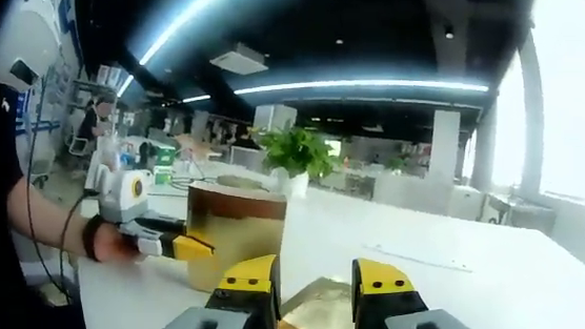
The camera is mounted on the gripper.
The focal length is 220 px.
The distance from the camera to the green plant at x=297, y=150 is 0.923 meters.
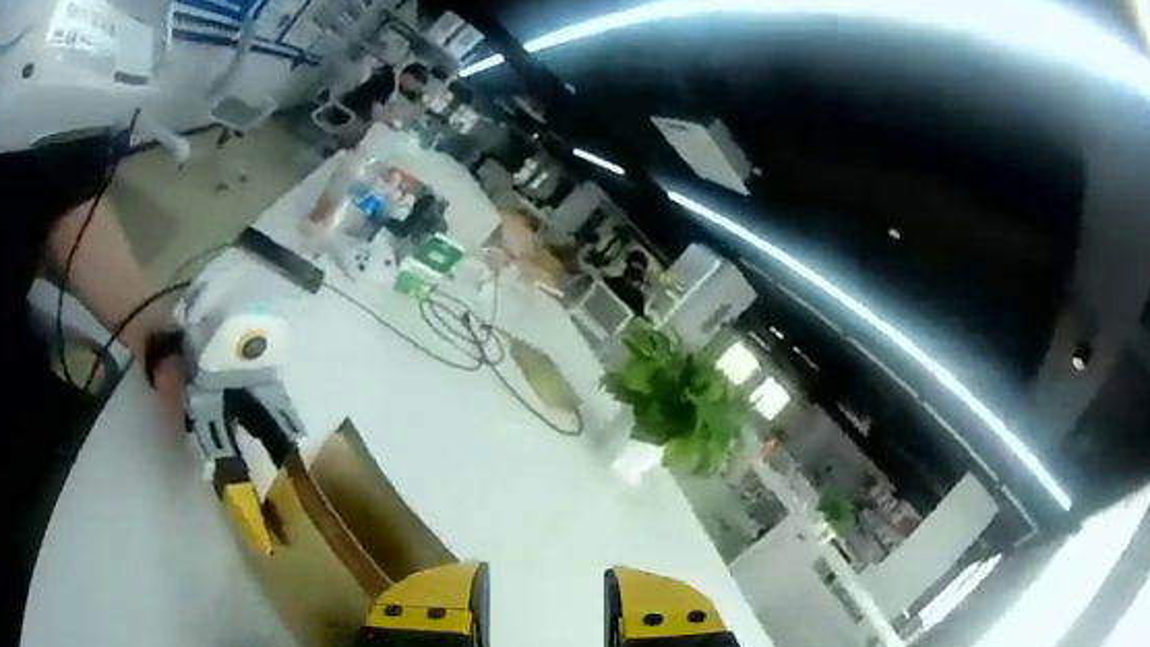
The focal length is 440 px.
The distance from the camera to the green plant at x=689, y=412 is 0.812 meters.
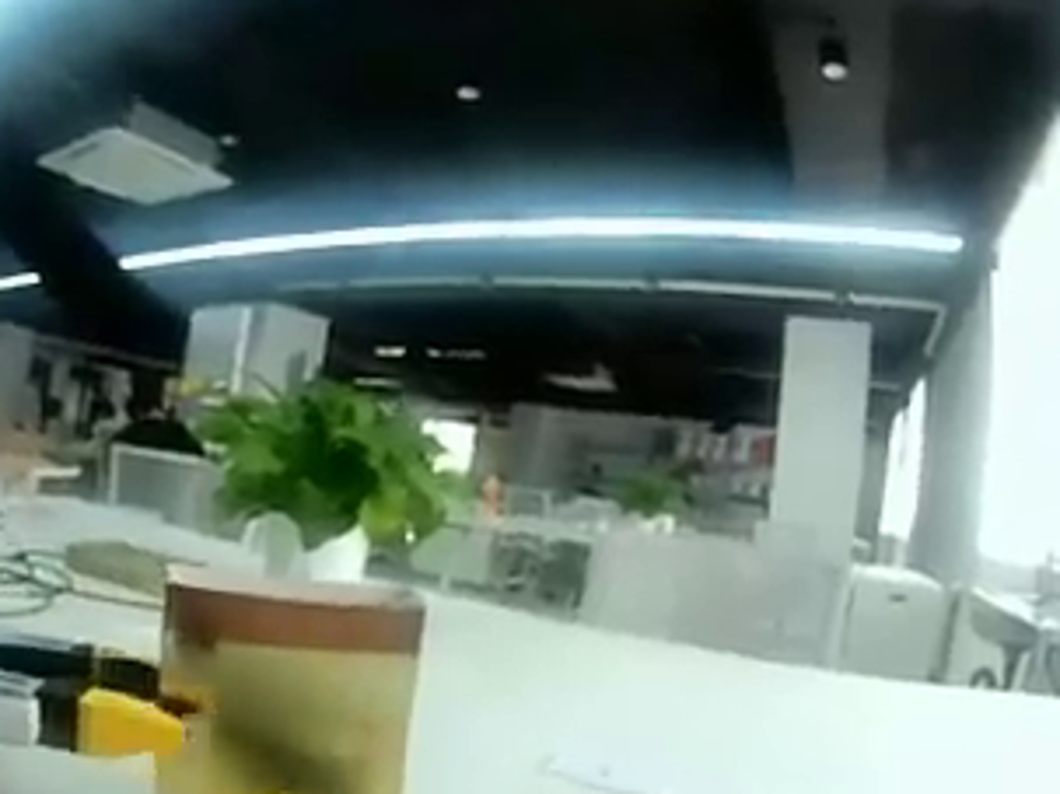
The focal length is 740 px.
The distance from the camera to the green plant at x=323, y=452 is 0.926 meters.
